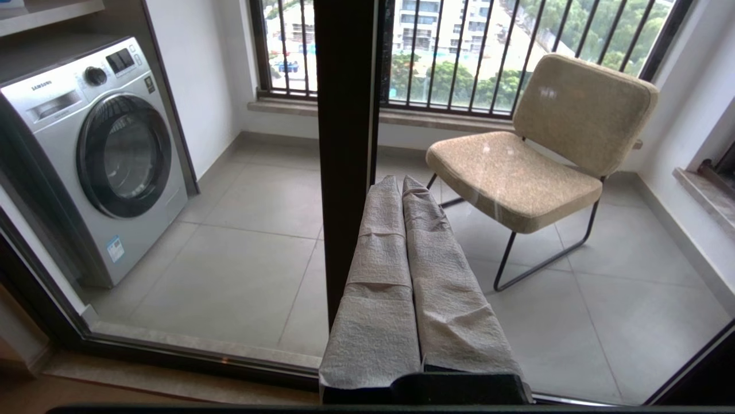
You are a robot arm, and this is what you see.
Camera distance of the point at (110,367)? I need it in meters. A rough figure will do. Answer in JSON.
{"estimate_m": 1.2}
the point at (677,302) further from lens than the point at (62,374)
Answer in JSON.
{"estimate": true}
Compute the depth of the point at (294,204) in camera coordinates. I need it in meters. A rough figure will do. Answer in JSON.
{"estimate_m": 1.9}
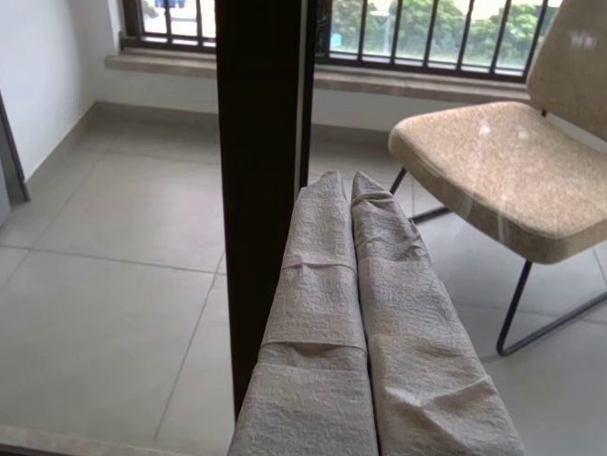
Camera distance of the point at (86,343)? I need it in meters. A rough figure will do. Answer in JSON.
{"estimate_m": 1.5}
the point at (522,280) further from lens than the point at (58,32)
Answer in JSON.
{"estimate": false}
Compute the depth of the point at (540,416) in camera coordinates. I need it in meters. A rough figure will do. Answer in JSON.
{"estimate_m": 1.4}
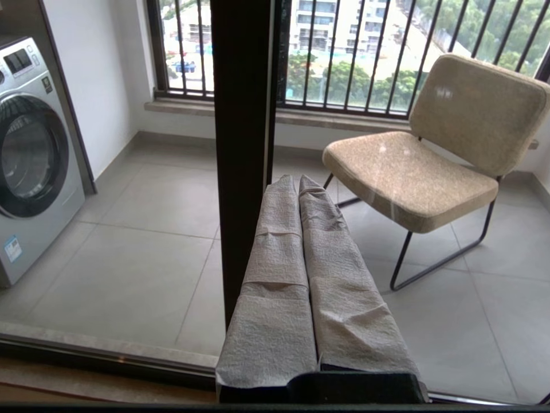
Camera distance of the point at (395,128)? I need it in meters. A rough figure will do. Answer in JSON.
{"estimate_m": 2.1}
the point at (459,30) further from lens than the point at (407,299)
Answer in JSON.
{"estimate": true}
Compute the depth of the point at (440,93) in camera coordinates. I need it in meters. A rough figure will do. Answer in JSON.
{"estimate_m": 1.7}
